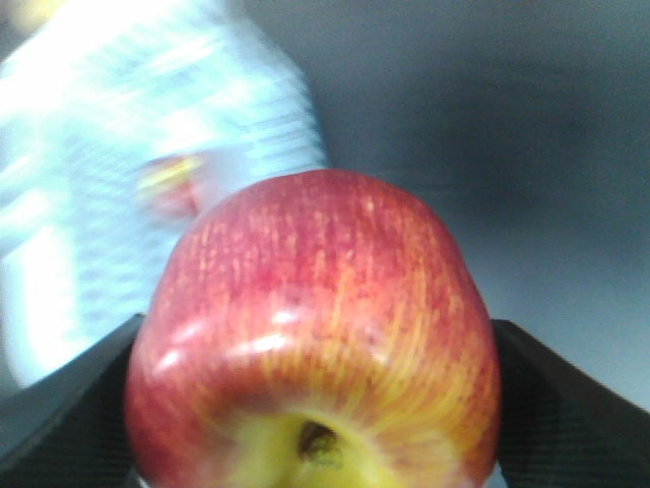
The scene depth at the point at (x=504, y=205) is 13.3 inches.
The estimated distance from the point at (x=432, y=452) to the point at (x=295, y=98) is 13.5 inches.
The point at (x=591, y=170) is at a depth of 12.6 inches.
Of the point at (x=432, y=452) and the point at (x=449, y=185), the one in front from the camera's view is the point at (x=432, y=452).
The photo places the point at (x=417, y=206) at a depth of 4.5 inches.
Along the camera's viewing axis, the point at (x=295, y=98) is 15.7 inches out.
Between the point at (x=504, y=205) and the point at (x=417, y=206), the distance is 9.6 inches.
